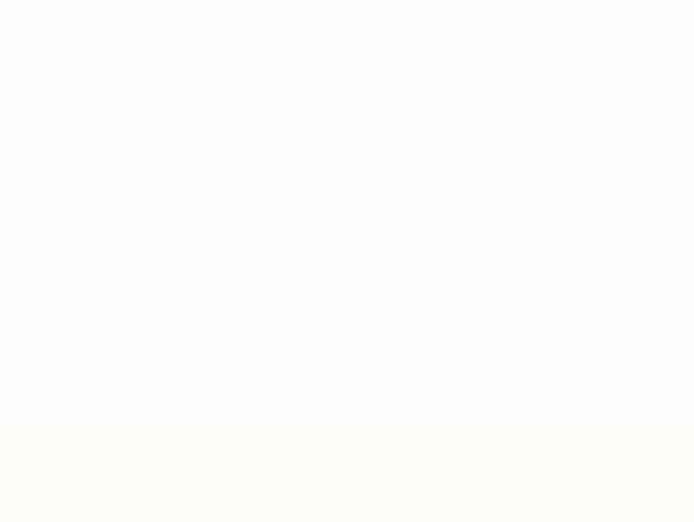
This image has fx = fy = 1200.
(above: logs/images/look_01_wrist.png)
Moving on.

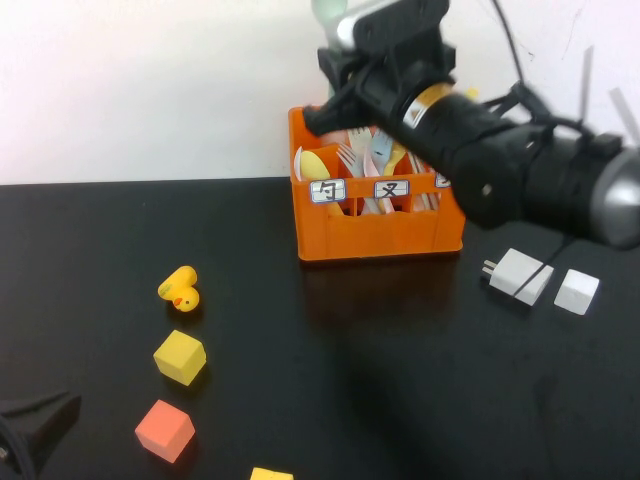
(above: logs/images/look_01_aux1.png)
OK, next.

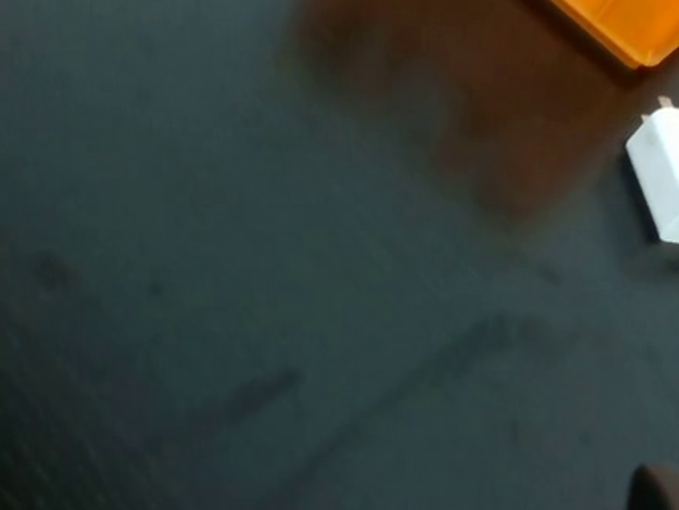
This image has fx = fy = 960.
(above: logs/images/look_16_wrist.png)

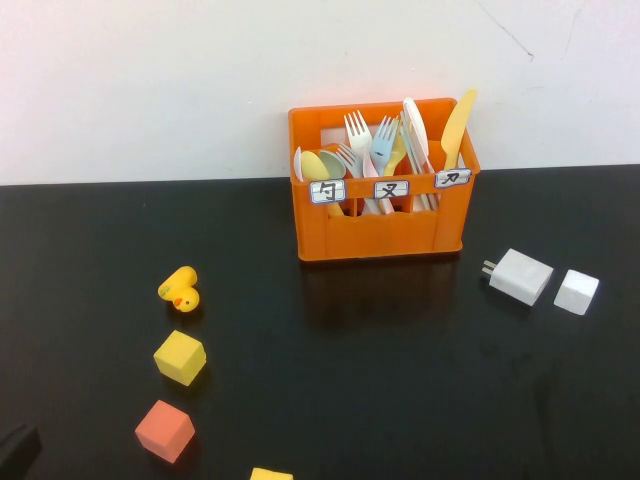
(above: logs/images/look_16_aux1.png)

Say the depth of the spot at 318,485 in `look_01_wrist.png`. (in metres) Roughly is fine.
0.40 meters.

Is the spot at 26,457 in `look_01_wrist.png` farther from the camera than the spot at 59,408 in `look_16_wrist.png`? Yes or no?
Yes.

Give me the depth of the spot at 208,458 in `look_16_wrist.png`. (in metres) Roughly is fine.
0.28 meters.

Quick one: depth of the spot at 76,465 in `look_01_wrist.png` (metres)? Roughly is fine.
0.45 meters.

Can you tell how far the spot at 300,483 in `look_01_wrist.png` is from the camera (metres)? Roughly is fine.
0.40 meters.

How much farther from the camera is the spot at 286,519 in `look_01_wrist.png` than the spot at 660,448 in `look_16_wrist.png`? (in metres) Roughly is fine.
0.06 meters.

